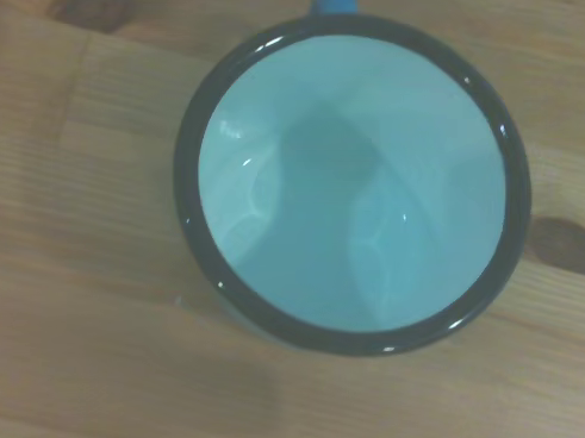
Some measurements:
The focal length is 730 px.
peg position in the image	no peg in view
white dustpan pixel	not found
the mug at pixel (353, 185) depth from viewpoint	26 centimeters
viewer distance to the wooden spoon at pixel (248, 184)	can't see any wooden spoon
